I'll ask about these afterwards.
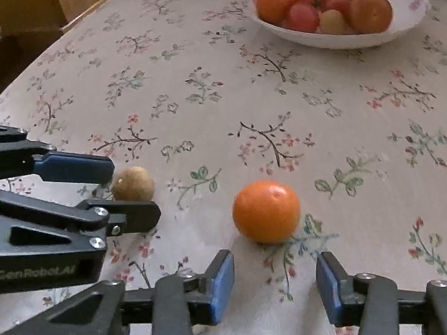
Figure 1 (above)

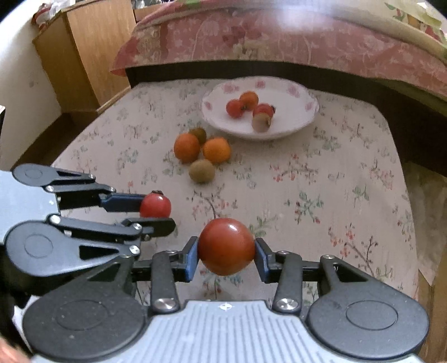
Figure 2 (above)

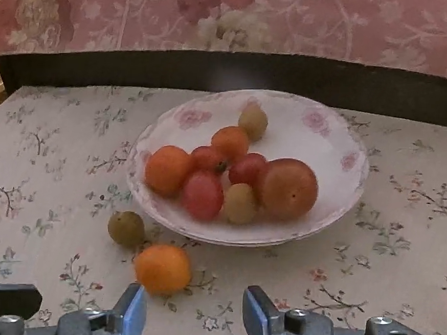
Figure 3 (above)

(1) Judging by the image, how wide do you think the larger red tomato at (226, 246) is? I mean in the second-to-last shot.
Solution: 3.7 centimeters.
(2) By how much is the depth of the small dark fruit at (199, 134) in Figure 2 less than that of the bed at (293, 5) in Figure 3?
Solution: 4.6 centimeters.
